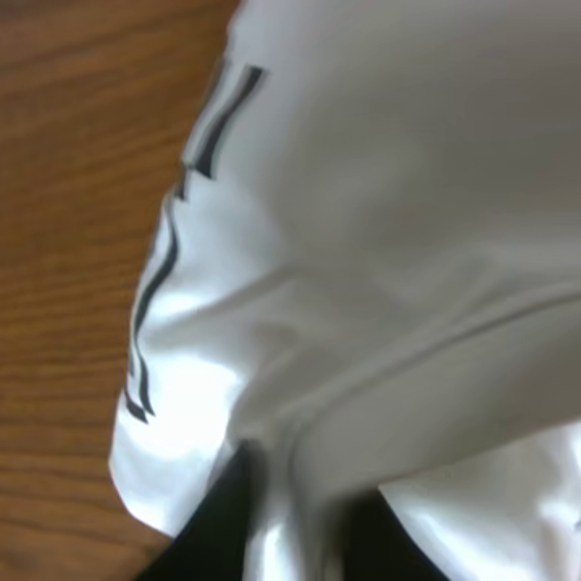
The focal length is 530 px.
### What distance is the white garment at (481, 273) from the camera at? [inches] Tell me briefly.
Roughly 5.5in.

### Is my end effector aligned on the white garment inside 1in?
no

